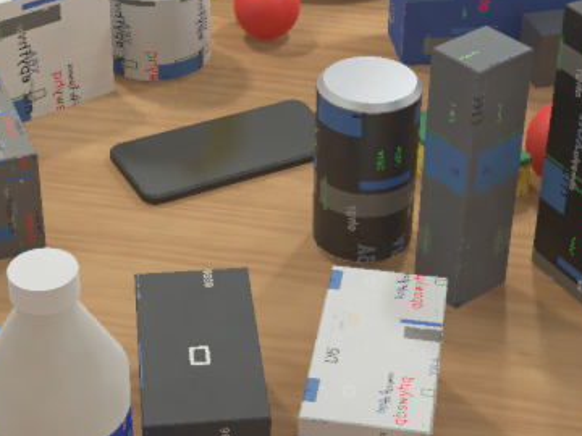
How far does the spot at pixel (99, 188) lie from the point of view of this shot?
~100.8 centimetres

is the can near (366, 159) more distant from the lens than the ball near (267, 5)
no

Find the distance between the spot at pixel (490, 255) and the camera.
~90.2 centimetres

